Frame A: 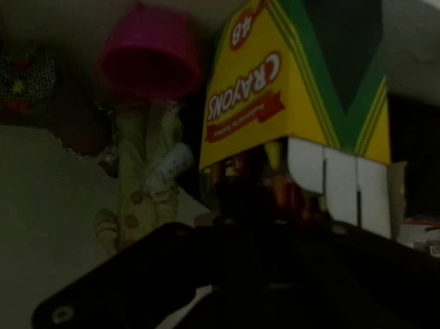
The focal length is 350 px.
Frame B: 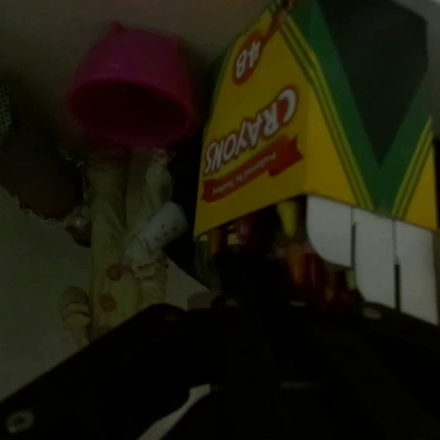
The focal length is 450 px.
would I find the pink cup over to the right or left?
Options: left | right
left

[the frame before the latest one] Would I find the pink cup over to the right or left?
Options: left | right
left

